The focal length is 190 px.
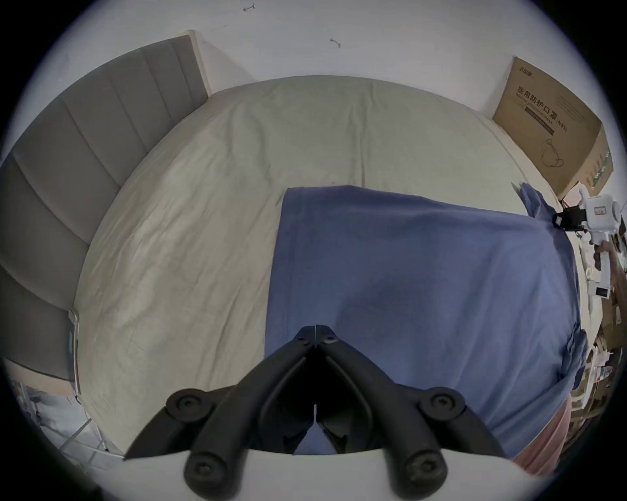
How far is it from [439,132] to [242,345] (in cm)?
51.2

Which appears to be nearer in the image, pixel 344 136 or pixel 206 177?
pixel 206 177

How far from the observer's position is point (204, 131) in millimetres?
326

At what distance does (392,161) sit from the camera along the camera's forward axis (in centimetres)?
23.6

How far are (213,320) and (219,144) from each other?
0.307 meters

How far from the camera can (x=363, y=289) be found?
0.156m

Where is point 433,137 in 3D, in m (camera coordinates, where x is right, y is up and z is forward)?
(0.247, 0.235, 0.283)

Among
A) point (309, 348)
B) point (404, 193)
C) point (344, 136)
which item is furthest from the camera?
point (344, 136)

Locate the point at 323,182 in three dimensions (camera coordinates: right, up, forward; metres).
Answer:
(0.011, 0.084, 0.216)

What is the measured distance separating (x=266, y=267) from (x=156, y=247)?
0.534 feet

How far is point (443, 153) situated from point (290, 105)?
35.1cm

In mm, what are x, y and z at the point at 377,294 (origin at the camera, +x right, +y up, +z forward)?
(56, -38, 153)

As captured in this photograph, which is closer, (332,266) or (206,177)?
(332,266)

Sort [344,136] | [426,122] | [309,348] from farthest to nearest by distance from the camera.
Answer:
[426,122] > [344,136] > [309,348]

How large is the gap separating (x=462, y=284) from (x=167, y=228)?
1.189ft

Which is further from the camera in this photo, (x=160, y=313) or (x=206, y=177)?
(x=206, y=177)

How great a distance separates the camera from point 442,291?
0.493 ft

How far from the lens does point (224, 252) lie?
0.584 feet

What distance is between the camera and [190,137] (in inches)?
12.70

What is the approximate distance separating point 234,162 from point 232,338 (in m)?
0.243

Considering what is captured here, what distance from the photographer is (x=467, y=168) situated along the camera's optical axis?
0.240 m

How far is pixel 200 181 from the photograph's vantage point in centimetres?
23.4

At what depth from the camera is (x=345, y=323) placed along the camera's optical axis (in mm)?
144
